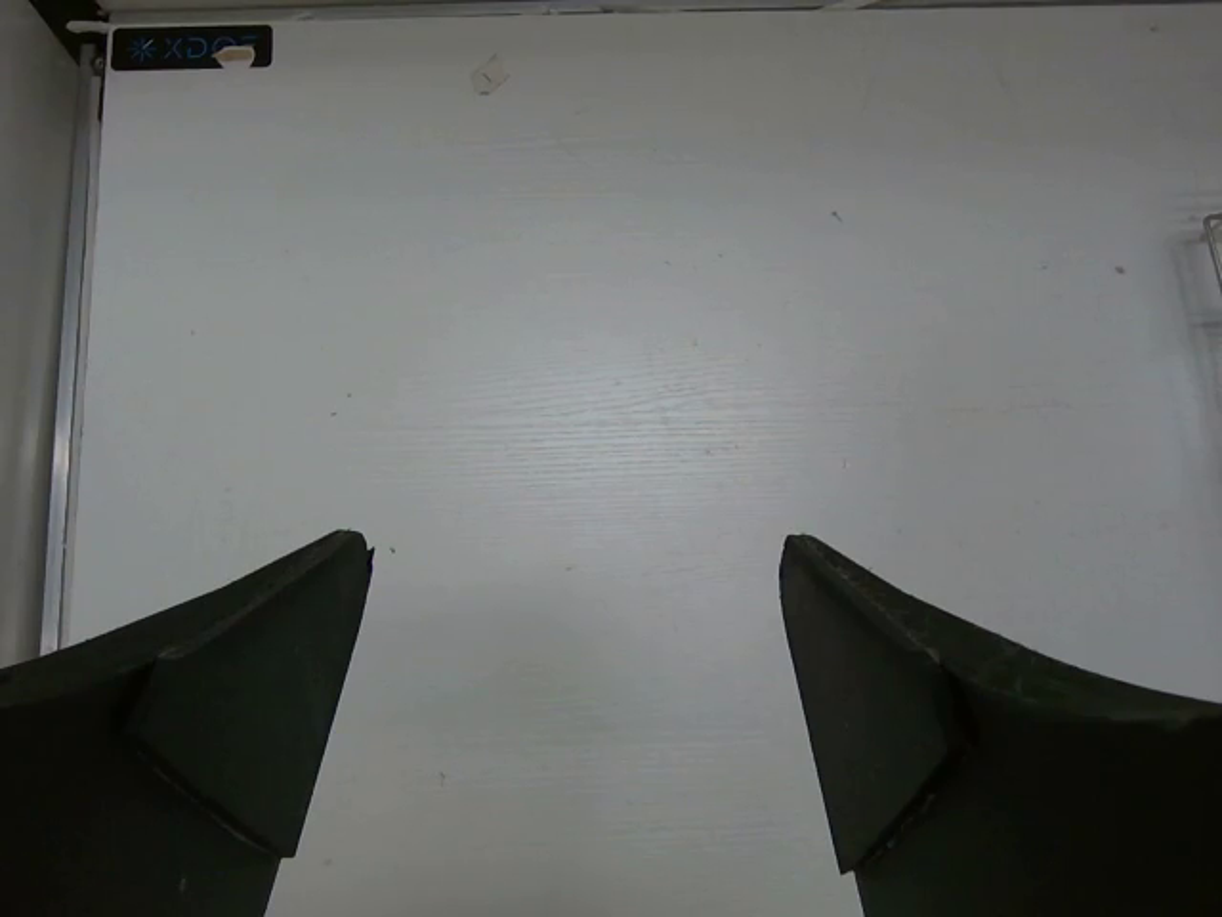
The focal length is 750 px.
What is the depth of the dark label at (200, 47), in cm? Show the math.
Actual size ~ 11.5 cm
Edge pixels: (111, 50), (271, 46)
Size in the image = sqrt((271 - 111)**2 + (50 - 46)**2) = 160 px
Distance from the camera = focal length * actual size / size in the image = 750 * 11.5 / 160 = 53.9 cm
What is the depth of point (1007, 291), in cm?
51.6
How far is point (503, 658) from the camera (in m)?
0.455
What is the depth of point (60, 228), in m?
0.525
